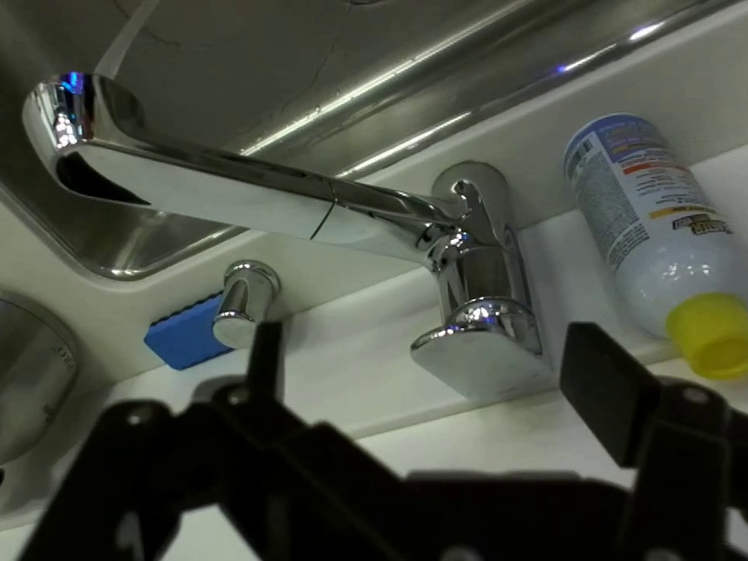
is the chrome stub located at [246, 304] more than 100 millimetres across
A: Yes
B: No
B: No
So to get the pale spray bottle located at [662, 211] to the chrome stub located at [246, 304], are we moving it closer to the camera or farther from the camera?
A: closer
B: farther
B: farther
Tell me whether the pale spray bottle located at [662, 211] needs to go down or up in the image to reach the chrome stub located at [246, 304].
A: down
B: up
A: down
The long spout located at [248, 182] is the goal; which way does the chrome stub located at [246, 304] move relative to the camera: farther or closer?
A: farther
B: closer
B: closer
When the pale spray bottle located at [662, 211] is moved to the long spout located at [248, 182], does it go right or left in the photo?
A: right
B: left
B: left
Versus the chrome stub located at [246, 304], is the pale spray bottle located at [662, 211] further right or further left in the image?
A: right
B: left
A: right
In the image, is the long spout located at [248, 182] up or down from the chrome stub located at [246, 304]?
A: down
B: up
B: up
